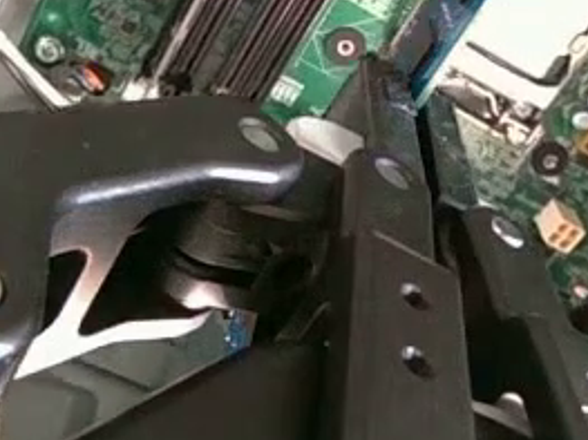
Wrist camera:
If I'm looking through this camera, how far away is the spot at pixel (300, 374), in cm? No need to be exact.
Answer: Roughly 9cm from the viewpoint.
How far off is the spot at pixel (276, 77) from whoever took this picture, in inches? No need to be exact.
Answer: That's 10in.
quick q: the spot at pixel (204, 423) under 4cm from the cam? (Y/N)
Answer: N
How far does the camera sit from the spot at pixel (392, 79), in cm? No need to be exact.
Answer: It's roughly 16cm from the lens.
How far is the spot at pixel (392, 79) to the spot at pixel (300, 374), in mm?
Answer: Close to 89mm.
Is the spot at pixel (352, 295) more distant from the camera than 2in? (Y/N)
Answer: Y
